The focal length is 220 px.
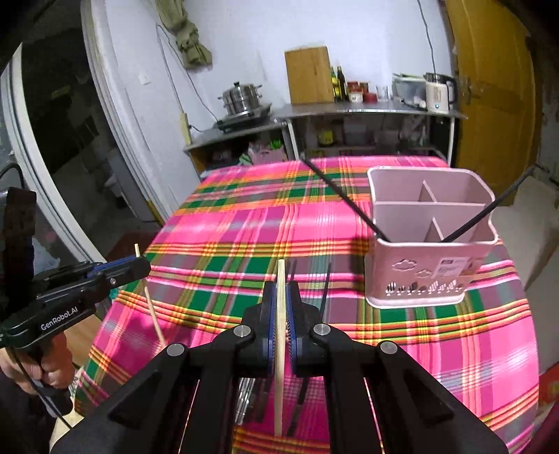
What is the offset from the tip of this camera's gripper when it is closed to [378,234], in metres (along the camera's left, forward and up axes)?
(-0.090, 0.053, 0.037)

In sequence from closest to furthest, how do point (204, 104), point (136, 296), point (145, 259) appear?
point (145, 259), point (136, 296), point (204, 104)

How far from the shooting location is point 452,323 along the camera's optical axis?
186mm

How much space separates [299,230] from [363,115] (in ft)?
4.43

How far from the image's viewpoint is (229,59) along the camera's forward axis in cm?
122.7

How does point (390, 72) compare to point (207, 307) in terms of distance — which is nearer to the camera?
point (207, 307)

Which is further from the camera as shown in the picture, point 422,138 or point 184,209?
point 422,138

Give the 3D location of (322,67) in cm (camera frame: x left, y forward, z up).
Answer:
(-30.8, 112.5, 115.1)

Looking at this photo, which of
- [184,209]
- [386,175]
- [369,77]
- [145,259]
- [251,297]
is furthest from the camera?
[369,77]

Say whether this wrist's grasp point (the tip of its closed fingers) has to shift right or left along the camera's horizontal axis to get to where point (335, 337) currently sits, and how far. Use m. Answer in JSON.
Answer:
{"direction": "right", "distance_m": 0.021}

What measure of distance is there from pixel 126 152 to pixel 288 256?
4.357 ft

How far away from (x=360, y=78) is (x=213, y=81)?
1143 millimetres

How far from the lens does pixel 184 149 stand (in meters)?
1.31

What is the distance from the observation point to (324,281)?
29.2cm

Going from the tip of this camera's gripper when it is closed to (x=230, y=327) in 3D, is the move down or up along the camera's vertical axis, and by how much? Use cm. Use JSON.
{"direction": "down", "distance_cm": 9.0}

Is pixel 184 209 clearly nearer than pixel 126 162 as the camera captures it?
Yes

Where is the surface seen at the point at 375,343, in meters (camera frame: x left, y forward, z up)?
(-0.112, 0.207, -0.125)

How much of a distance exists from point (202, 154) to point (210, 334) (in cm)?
148.3

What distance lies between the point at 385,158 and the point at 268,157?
2.872 feet

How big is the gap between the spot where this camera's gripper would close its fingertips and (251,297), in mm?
186

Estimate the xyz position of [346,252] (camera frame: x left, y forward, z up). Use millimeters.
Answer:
(-105, 319, -27)

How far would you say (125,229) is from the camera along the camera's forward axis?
2119 millimetres

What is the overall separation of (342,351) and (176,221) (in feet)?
1.76

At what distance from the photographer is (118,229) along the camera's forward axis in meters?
2.20

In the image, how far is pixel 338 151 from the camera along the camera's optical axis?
4.892ft

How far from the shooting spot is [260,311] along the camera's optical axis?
9.3cm

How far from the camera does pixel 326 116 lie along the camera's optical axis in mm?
1324
